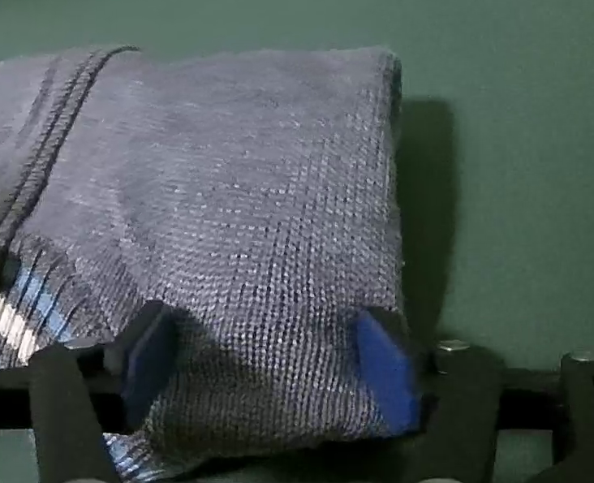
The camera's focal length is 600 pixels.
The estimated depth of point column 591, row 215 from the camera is 20.8 cm.
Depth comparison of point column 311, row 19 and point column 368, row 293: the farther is point column 311, row 19.
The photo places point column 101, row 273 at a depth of 17.1 cm.
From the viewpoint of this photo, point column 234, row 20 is 37.0 cm away.
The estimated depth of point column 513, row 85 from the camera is 26.9 cm.
